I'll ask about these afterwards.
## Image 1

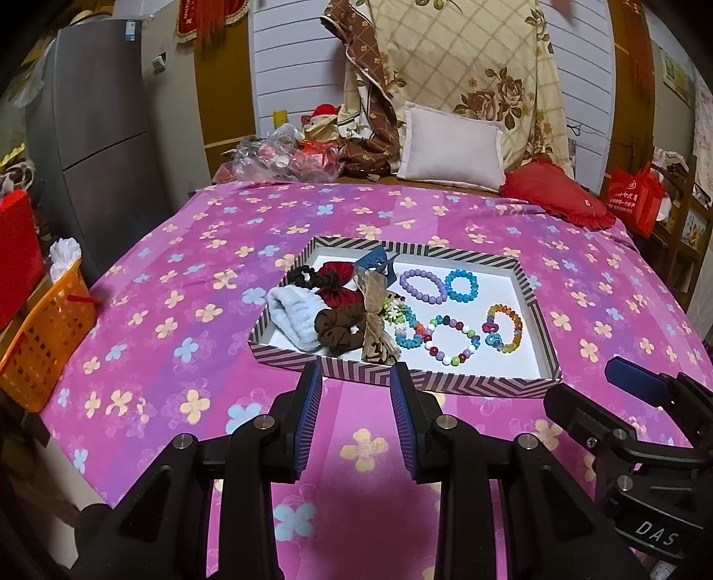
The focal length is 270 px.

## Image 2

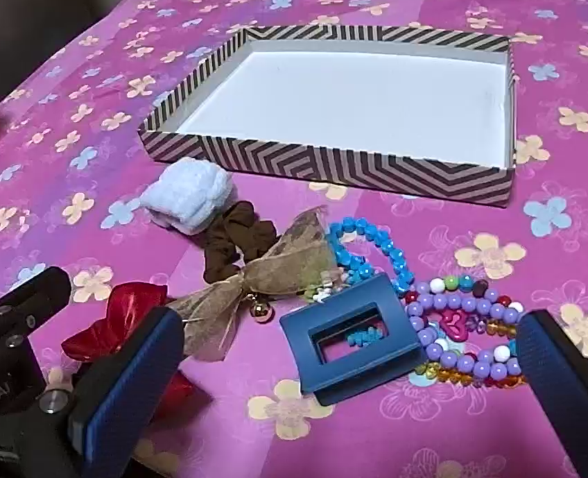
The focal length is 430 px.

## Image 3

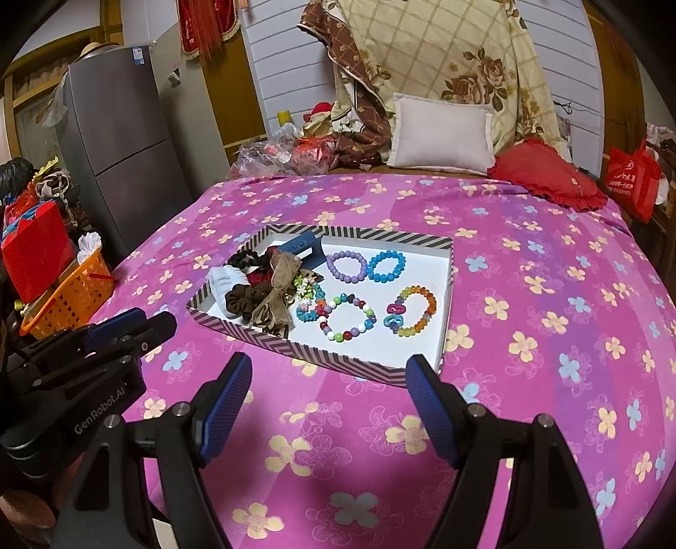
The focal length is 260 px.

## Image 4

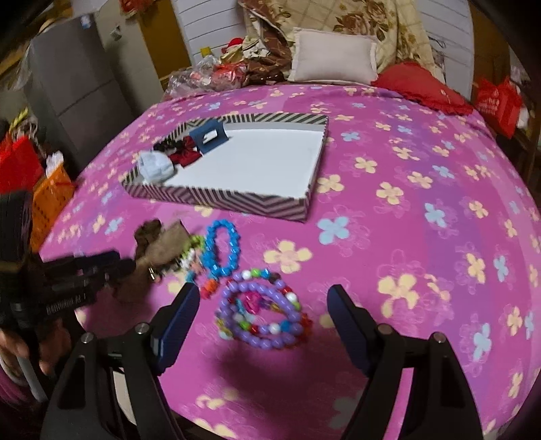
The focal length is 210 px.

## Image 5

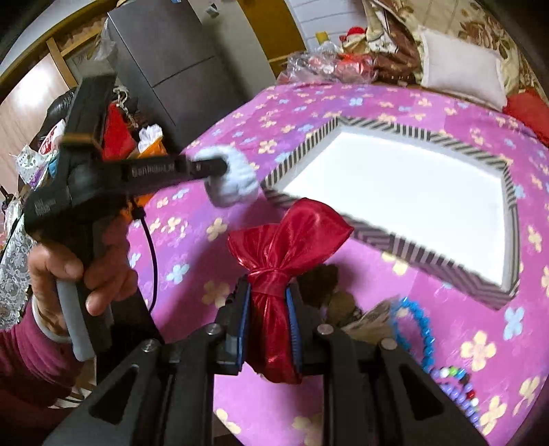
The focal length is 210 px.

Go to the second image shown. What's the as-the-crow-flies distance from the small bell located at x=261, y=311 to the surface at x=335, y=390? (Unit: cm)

Roughly 7.1 cm.

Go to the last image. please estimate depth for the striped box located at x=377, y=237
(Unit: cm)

Roughly 18.0 cm.

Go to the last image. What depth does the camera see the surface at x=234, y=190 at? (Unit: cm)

Roughly 20.1 cm.

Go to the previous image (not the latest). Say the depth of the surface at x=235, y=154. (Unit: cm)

Roughly 34.1 cm.

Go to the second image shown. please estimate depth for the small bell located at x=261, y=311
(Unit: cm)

Roughly 26.2 cm.

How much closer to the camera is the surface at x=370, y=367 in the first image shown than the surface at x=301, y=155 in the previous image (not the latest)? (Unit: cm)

6.1 cm.

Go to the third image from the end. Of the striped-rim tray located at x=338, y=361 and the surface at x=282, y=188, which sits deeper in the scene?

The surface at x=282, y=188.

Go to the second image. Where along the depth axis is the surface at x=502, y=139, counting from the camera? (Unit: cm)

Roughly 32.2 cm.

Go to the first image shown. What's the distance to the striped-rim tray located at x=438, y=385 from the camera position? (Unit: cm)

Roughly 24.6 cm.

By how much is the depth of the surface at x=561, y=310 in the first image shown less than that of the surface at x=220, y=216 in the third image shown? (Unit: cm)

34.7 cm.

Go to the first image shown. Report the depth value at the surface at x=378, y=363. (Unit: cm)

Roughly 26.8 cm.

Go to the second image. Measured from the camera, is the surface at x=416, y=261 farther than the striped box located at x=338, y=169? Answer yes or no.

No.

